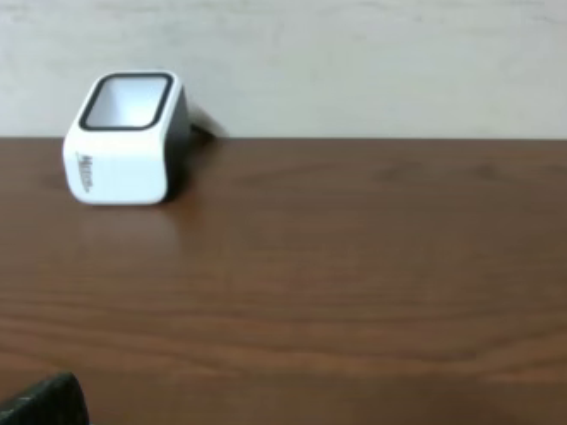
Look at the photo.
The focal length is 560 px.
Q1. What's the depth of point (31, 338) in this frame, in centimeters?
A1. 37.5

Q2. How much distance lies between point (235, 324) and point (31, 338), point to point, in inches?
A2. 5.1

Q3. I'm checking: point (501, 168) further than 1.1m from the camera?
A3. nope

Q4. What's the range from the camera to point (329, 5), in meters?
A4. 0.553

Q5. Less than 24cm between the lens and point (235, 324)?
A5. nope

